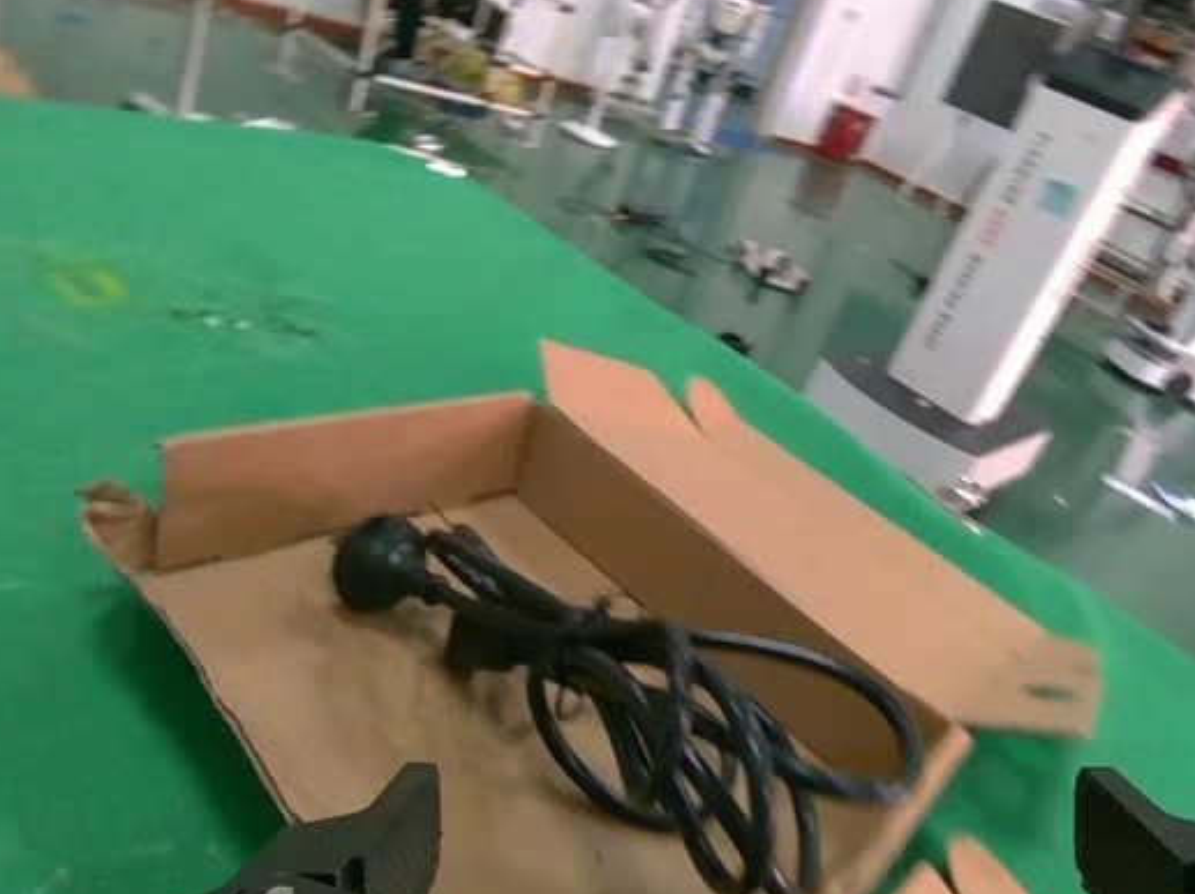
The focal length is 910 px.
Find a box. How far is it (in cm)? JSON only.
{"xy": [609, 493], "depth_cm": 42.4}
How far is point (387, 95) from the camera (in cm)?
451.1
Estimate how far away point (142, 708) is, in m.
0.277
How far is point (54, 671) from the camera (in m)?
0.277
